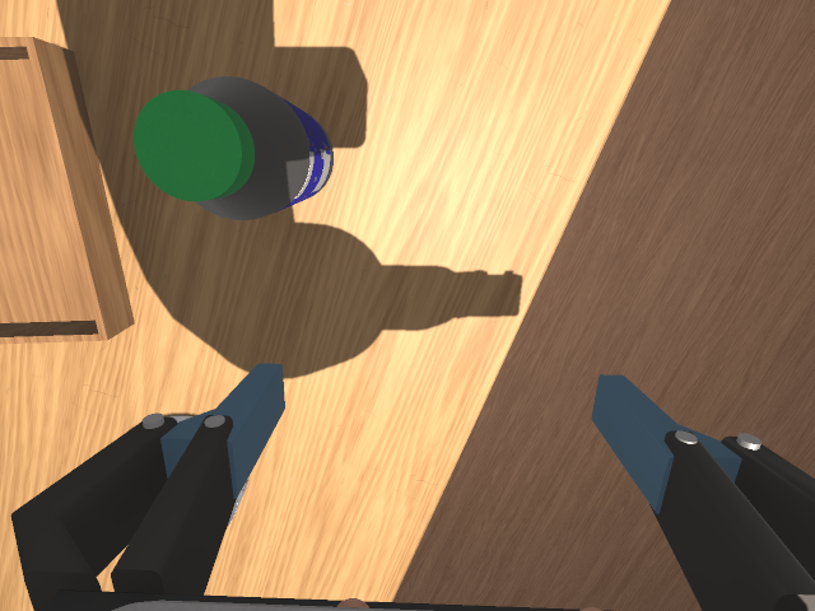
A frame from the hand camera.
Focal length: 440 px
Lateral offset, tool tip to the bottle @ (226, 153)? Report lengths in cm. left: 6.2
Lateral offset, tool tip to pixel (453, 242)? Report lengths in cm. right: 1.5
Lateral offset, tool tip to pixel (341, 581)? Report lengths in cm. left: 6.5
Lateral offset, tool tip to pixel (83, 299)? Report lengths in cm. left: 21.1
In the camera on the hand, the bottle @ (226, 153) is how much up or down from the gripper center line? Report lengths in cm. up: 7.5
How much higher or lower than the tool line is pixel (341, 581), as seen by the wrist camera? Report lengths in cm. down: 24.5
